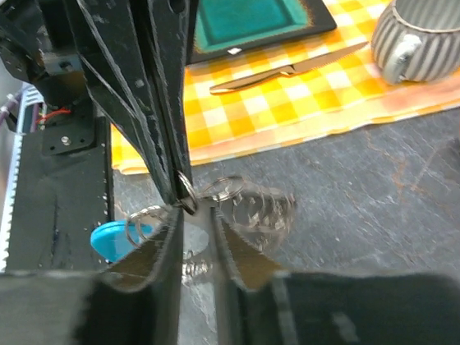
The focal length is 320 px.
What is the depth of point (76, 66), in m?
0.16
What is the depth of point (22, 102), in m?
0.47
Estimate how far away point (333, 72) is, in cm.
39.6
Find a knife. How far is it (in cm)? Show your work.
Pixel: (293, 69)
Edge pixels: (211, 93), (356, 50)
Size in the image = sqrt((356 - 211)^2 + (93 - 50)^2) = 151 px
Actual size: about 19.4 cm
Depth = focal length * actual size / size in the image = 320 * 19.4 / 151 = 41.1 cm
